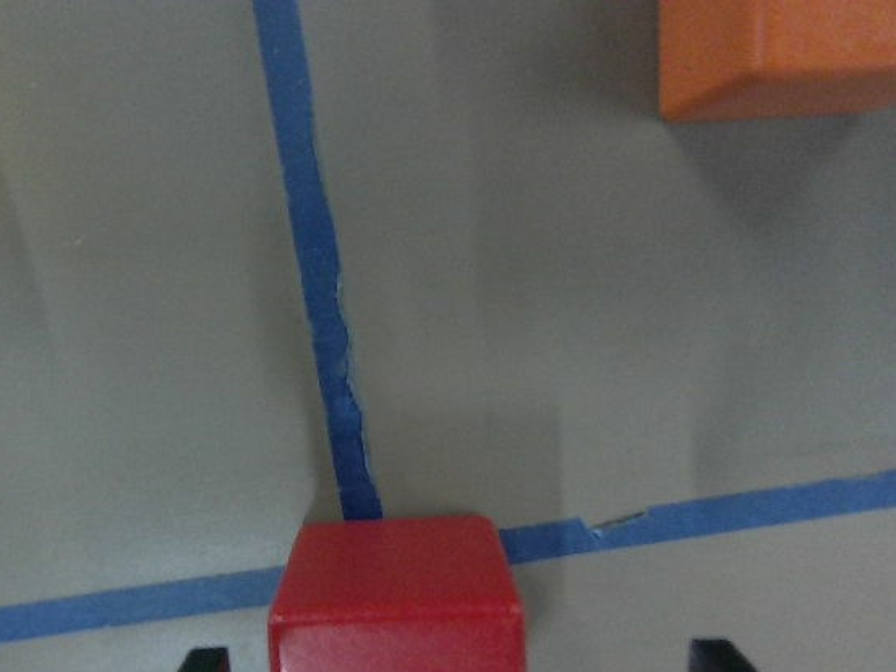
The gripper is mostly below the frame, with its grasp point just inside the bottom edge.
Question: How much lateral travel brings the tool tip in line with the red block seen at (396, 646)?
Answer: 12 millimeters to the left

